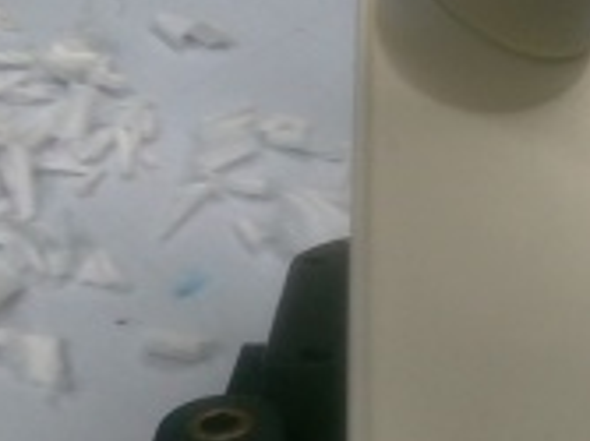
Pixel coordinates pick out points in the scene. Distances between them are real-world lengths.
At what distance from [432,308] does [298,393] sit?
1.7 centimetres

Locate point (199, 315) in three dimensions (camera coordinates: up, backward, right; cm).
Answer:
(-2.9, -23.3, -2.8)

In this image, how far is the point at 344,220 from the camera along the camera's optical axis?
0.26m

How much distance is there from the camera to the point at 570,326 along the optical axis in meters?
0.08

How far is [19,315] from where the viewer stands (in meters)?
0.23

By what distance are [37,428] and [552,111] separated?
0.554 ft

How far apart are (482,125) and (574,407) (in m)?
0.04

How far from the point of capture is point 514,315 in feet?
0.26

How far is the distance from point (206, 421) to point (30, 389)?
0.15 m

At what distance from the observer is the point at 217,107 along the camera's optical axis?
295 mm

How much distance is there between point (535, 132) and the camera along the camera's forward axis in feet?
0.29

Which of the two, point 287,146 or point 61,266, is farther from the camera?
point 287,146

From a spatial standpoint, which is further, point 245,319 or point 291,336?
point 245,319

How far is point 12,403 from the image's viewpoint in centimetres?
21.3

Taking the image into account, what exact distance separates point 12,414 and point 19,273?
4.8cm

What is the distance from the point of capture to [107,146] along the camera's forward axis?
27.9cm

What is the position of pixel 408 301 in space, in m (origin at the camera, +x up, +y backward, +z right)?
(-0.009, -0.080, 0.012)

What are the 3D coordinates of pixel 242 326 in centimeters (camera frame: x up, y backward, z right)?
(-3.2, -23.1, -1.5)

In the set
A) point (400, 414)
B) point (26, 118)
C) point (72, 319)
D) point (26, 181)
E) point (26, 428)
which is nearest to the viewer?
point (400, 414)

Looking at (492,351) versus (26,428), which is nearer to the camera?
(492,351)

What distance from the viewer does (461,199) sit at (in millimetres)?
86

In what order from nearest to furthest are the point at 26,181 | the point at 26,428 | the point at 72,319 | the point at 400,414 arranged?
1. the point at 400,414
2. the point at 26,428
3. the point at 72,319
4. the point at 26,181

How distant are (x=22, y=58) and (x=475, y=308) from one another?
26.8cm
